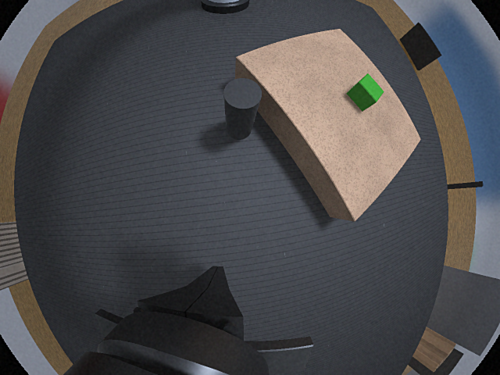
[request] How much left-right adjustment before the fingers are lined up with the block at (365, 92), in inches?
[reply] 5.5 inches right.
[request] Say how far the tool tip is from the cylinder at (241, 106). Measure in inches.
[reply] ~5.1 inches.
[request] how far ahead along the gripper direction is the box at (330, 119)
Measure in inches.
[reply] ~1.1 inches.
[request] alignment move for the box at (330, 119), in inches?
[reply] 4.1 inches right and 5.3 inches up.
